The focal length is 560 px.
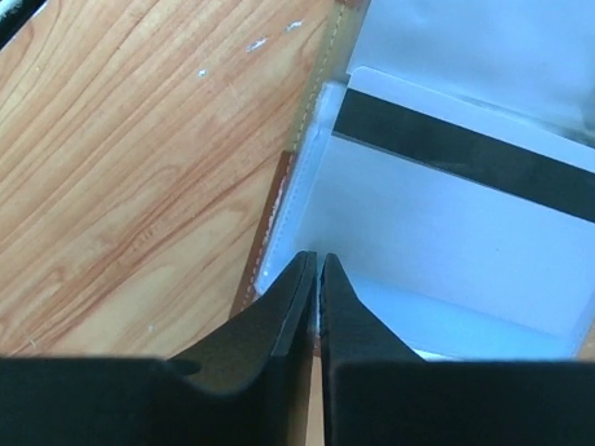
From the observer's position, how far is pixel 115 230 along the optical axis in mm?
170

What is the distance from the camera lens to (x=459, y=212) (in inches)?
5.90

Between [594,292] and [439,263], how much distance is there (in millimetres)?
47

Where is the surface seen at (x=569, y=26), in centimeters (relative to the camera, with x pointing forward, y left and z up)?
(13.4, -6.9, 5.0)

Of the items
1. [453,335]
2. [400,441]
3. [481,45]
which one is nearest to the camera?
[400,441]

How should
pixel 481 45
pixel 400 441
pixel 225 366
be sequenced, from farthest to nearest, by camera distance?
pixel 481 45 > pixel 225 366 > pixel 400 441

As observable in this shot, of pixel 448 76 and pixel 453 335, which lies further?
pixel 453 335

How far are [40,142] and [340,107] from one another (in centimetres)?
8.5

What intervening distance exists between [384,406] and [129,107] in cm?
13.9

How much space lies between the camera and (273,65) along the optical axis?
147 mm

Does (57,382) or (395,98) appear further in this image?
(395,98)

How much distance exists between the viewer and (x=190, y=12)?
14.3 cm

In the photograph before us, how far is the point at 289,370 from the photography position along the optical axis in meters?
0.082

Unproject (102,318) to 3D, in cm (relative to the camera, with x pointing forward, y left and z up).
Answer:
(18.3, 6.1, -3.0)

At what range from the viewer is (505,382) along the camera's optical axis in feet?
0.107

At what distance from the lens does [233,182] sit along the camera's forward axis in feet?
0.528

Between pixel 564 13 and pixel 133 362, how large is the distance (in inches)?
5.48

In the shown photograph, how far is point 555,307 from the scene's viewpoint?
15.9 cm

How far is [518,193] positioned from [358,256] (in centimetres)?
4.7

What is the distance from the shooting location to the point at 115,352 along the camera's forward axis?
188mm

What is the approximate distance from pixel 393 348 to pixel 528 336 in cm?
9.7

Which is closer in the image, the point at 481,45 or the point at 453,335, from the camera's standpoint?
the point at 481,45

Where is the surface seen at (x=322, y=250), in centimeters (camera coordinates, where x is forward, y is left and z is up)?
(15.7, -0.7, -0.7)
